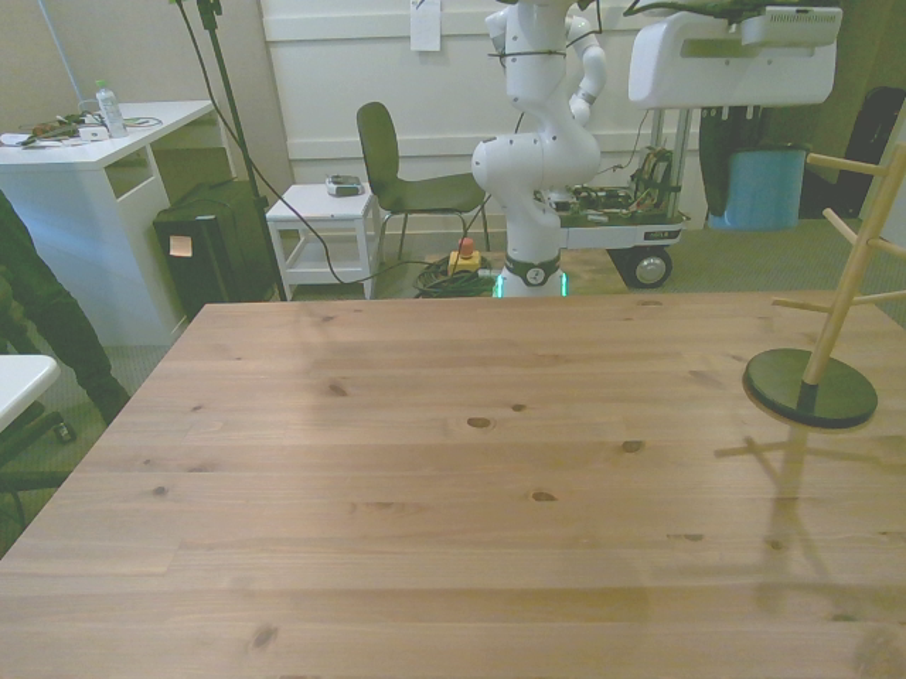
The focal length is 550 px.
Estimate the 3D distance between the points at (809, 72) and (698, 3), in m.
0.14
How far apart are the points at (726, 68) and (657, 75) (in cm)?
7.1
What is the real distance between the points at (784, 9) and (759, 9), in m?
0.04
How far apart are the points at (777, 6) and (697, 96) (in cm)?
9.4
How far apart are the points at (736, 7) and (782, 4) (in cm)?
3.8
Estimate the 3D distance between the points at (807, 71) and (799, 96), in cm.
2.2
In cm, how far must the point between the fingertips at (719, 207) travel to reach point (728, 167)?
4.0
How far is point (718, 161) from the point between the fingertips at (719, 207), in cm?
4.8
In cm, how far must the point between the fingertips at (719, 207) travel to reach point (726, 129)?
7.4
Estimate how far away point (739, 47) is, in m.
0.49
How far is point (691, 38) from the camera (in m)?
0.48
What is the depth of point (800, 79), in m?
0.51
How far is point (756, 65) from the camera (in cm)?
49.6
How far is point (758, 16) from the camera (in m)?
0.47
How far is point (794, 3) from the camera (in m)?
0.47
